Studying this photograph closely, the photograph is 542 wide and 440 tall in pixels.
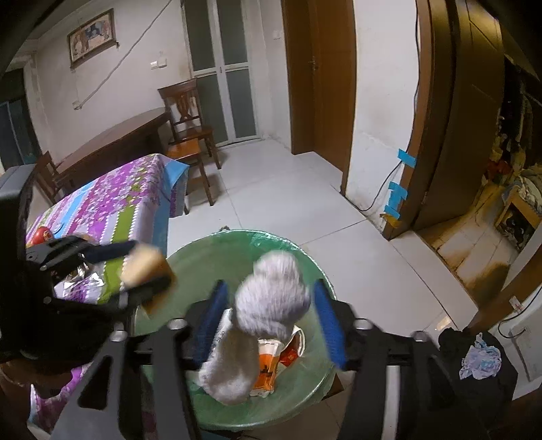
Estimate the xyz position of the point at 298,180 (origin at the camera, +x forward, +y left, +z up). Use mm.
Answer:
(1722, -241, 425)

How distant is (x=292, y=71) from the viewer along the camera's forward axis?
149.2cm

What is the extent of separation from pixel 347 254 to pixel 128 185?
1.10 meters

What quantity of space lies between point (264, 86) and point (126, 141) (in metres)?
1.75

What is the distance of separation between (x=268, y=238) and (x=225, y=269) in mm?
85

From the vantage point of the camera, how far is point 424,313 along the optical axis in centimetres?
80.4

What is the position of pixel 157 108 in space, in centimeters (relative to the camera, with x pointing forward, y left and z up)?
(167.1, 118.4, 128.7)

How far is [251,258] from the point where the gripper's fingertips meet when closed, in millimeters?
165

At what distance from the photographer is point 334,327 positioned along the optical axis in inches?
3.00

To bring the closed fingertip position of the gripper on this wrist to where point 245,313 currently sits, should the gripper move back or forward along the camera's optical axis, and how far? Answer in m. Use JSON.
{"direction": "back", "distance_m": 0.026}

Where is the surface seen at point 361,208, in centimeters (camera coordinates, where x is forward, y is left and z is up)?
(135.2, -64.1, 15.9)

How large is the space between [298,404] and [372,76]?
1.29 metres

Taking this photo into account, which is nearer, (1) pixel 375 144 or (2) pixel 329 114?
(1) pixel 375 144

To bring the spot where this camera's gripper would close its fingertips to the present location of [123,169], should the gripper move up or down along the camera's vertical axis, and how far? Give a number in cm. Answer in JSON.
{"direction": "up", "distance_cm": 23.6}

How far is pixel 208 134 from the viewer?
181.3cm

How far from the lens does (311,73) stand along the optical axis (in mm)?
1530

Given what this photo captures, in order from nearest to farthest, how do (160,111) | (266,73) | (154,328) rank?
(154,328)
(160,111)
(266,73)

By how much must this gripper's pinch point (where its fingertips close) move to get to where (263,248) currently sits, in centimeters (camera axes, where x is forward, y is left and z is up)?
(14.7, 1.1, 1.3)

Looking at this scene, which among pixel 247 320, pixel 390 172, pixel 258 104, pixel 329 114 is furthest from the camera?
pixel 258 104

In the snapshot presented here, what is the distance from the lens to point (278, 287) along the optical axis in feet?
0.35

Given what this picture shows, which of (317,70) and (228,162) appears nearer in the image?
(317,70)

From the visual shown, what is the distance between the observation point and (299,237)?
1273mm

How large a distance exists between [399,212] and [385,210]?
105 mm

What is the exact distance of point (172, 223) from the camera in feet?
4.82

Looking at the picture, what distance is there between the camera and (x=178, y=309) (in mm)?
268

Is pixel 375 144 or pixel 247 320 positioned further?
pixel 375 144

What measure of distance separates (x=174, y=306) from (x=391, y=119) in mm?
1164
